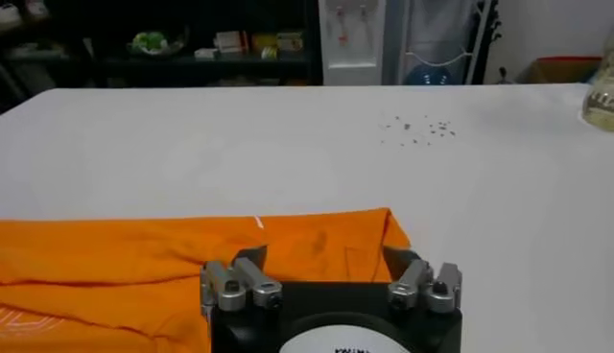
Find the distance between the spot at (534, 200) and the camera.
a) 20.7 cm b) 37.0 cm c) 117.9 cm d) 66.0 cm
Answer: b
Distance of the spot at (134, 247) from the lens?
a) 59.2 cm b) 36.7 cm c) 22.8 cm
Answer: b
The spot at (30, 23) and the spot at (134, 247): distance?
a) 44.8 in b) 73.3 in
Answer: b
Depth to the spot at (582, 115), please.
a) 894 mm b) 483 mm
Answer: b
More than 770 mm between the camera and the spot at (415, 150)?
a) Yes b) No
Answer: b
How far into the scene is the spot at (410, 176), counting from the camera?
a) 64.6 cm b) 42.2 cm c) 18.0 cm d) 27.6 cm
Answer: b
